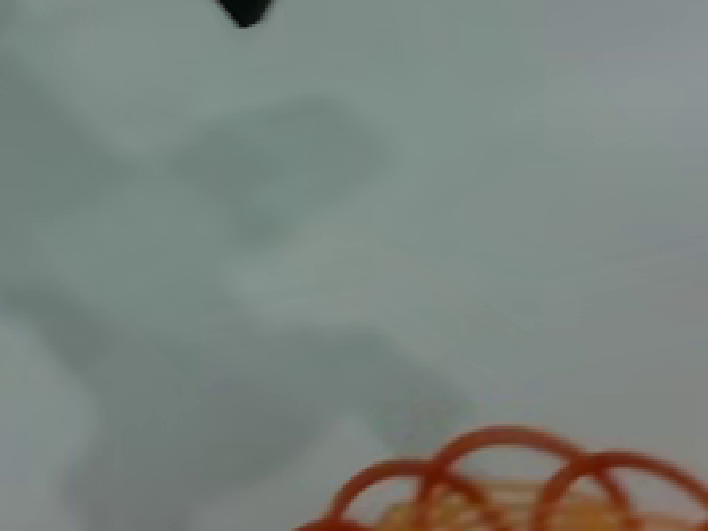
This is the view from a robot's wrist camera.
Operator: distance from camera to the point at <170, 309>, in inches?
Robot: roughly 18.3 inches
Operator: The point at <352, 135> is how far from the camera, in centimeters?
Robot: roughly 53.7 centimeters
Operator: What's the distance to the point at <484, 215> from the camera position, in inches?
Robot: roughly 19.8 inches
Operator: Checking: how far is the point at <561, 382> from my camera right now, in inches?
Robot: roughly 17.6 inches
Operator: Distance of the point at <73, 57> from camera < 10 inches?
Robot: nope
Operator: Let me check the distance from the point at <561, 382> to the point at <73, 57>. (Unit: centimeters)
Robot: roughly 22.7 centimeters
